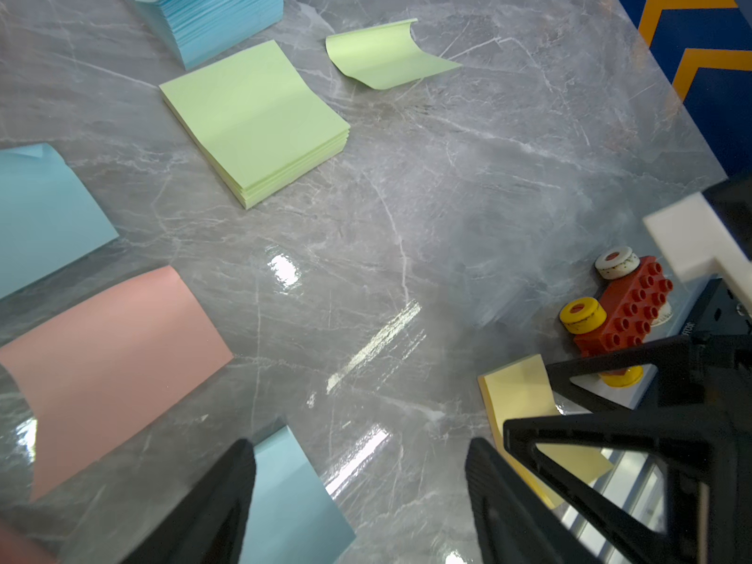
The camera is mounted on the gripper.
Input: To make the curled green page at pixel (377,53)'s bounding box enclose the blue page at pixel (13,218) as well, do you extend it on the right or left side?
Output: left
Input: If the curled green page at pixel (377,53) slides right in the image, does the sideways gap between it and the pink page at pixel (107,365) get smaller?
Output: no
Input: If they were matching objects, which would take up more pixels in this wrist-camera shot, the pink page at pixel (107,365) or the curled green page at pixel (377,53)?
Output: the pink page
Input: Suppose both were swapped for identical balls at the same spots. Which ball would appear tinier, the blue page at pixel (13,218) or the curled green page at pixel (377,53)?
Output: the curled green page
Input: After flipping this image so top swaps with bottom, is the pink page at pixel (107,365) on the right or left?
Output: left
